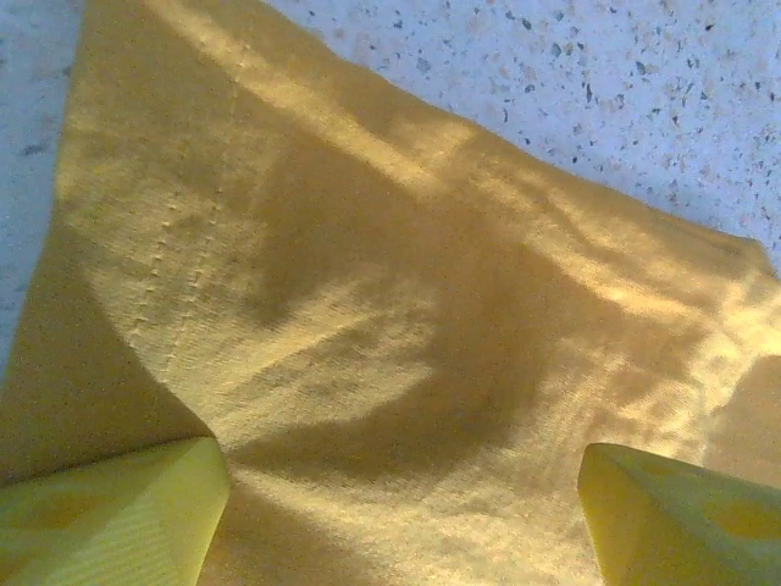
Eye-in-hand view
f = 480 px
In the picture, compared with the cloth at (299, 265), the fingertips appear lower.
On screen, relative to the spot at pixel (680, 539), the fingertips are higher.
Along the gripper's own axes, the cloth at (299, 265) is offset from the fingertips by 2.0 cm left, 3.4 cm up and 1.9 cm forward.
